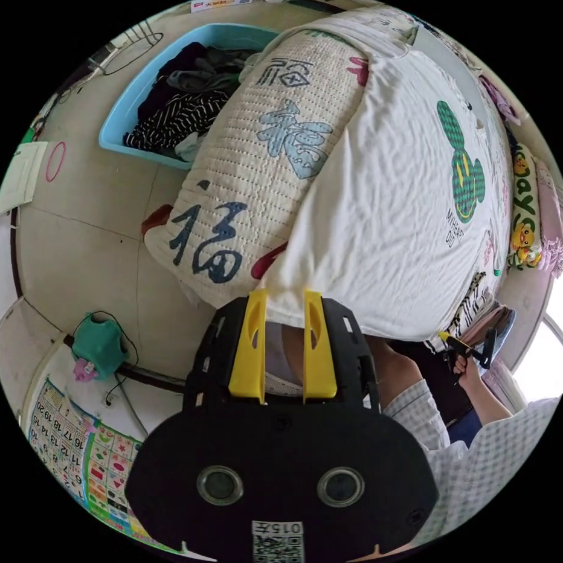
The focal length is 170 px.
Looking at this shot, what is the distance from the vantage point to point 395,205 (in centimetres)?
17.3

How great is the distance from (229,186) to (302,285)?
0.127m

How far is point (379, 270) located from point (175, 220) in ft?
0.852

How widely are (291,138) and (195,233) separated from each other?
0.138 metres

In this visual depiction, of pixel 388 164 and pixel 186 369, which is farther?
pixel 186 369

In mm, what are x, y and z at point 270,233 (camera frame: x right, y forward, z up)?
(-11, 164, 47)

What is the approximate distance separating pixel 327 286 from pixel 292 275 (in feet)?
0.156

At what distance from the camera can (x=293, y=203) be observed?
160 millimetres

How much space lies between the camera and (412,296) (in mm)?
251

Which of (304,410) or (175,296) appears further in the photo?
(175,296)

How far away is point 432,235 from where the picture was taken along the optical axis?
0.207m

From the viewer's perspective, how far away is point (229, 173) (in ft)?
0.467

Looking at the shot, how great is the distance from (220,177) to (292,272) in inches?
4.79

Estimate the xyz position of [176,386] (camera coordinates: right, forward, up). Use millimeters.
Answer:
(-725, 893, -703)

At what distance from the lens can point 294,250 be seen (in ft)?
0.559

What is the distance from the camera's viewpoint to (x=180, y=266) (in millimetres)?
179

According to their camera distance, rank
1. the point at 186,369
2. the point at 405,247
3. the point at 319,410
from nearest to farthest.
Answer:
the point at 319,410
the point at 405,247
the point at 186,369

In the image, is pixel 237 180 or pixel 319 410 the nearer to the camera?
pixel 319 410

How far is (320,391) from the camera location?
5.8cm

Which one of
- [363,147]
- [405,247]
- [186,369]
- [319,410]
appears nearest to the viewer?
[319,410]

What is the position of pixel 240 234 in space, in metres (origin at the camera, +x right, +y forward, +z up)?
(-0.041, 0.160, 0.046)

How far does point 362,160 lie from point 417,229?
0.133 meters

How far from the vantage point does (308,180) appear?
158 millimetres
